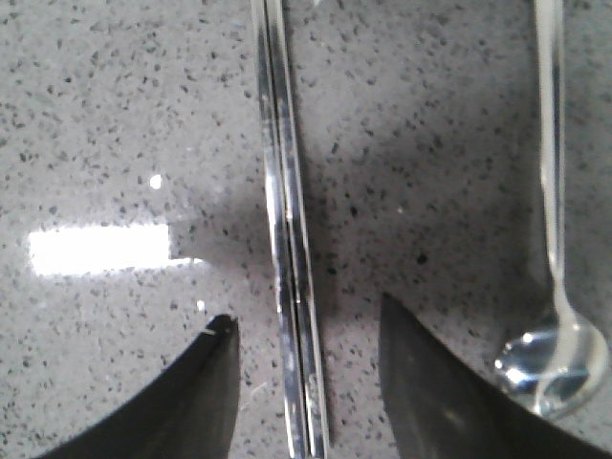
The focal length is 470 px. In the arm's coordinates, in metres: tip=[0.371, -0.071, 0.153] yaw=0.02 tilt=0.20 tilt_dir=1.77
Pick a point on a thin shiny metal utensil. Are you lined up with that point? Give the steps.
Thin shiny metal utensil: pixel (302, 367)
Going straight down, the gripper lands at: (317, 296)
Gap right in the image ≈ -0.006 m
Gap up in the image ≈ -0.026 m
Image right, in the arm's axes = (cos(yaw), sin(yaw)) = (cos(0.02), sin(0.02)) = (1.000, 0.020)
Image up, in the arm's axes = (-sin(yaw), cos(yaw)) = (-0.020, 1.000)
Move = gap right × image right + gap up × image up = -0.006 × (1.000, 0.020) + (-0.026) × (-0.020, 1.000) = (-0.005, -0.026) m
Goal = tip + move = (0.371, -0.071) + (-0.005, -0.026) = (0.366, -0.097) m
Distance to move = √((-0.005)² + (-0.026)²) = 0.026 m
Lined up (within 0.02 m)? 0.026 ≥ 0.02, so no
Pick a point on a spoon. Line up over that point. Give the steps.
Spoon: pixel (551, 367)
Going straight down, the gripper lands at: (317, 296)
Gap right in the image ≈ 0.076 m
Gap up in the image ≈ -0.025 m
Image right, in the arm's axes = (cos(yaw), sin(yaw)) = (cos(0.02), sin(0.02)) = (1.000, 0.020)
Image up, in the arm's axes = (-sin(yaw), cos(yaw)) = (-0.020, 1.000)
Move = gap right × image right + gap up × image up = 0.076 × (1.000, 0.020) + (-0.025) × (-0.020, 1.000) = (0.076, -0.023) m
Goal = tip + move = (0.371, -0.071) + (0.076, -0.023) = (0.447, -0.094) m
Distance to move = √(0.076² + (-0.023)²) = 0.079 m
Lined up before moving (within 0.02 m)? 0.079 ≥ 0.02, so no
